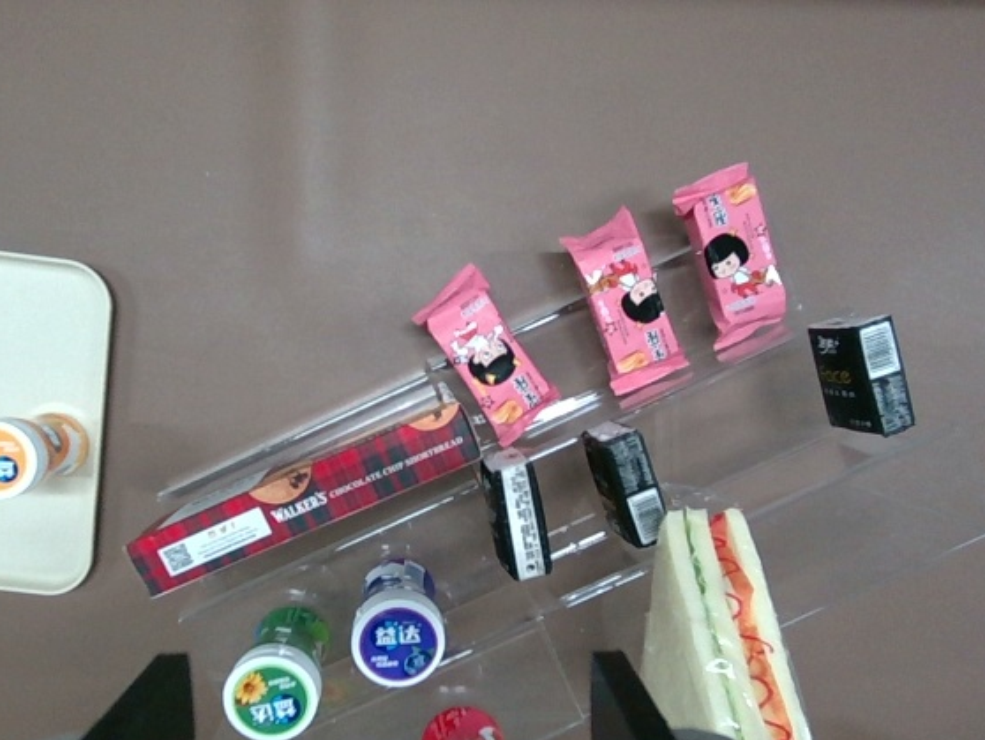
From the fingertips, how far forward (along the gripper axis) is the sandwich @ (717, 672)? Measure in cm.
18.1

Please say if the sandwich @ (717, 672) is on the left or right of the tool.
right

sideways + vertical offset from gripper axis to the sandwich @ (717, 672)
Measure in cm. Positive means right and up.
[15.1, -9.7]

